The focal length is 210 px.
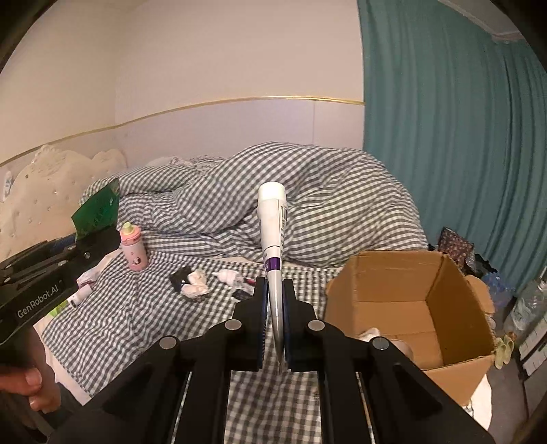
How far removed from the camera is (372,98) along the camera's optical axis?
110.8cm

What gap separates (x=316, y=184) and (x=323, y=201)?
0.211 feet

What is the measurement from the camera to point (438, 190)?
1.330 metres

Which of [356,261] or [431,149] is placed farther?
[431,149]

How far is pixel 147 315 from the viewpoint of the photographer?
17.14 inches

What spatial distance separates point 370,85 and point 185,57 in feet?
4.391

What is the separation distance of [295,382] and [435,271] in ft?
1.272

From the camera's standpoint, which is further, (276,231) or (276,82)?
(276,82)

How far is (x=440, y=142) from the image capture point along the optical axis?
3.732 feet

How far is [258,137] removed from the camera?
1.320m

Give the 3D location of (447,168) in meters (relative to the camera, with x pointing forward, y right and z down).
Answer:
(1.220, 1.395, -0.488)

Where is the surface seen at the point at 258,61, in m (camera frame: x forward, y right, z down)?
(1.072, -0.101, -1.106)

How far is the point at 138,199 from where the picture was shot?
0.675m

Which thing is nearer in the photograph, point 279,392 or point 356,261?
point 279,392

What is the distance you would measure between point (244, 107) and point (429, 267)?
1360mm

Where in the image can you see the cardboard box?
(454, 372)

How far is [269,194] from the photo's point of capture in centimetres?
13.5

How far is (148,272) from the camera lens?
1.933 feet
